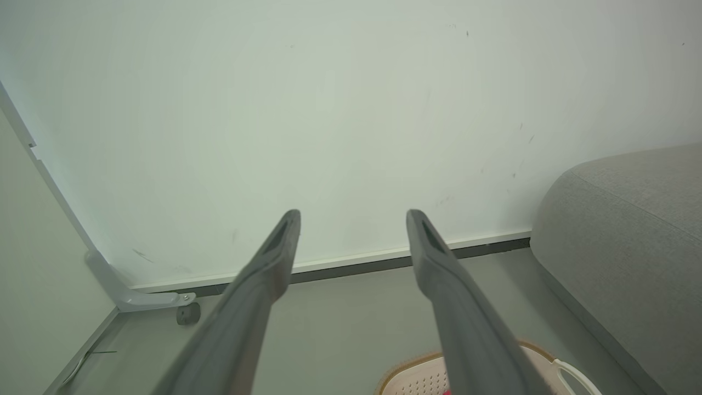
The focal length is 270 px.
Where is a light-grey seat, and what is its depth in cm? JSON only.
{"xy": [617, 232], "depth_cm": 43.0}
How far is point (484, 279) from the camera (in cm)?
72.0
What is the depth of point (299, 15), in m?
0.489
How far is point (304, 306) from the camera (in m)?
0.709
